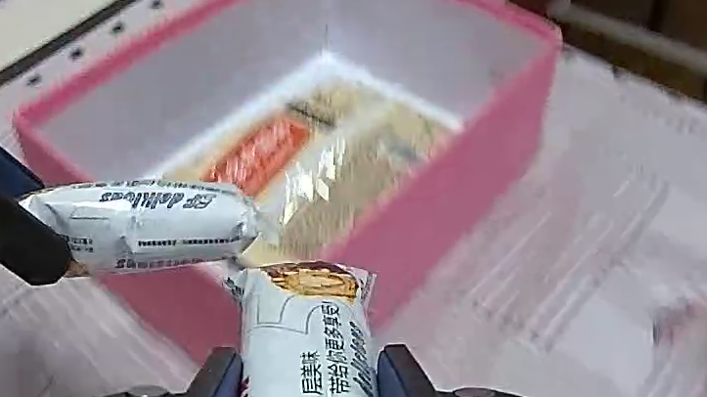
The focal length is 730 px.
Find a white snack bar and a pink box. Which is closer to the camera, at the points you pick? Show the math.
White snack bar: at (122, 227), depth ≈ 22.5 cm
Pink box: at (475, 60), depth ≈ 50.3 cm
Compare the depths: 22.5 < 50.3
Answer: white snack bar
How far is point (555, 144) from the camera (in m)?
0.522
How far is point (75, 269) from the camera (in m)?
0.235
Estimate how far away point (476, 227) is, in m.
0.464
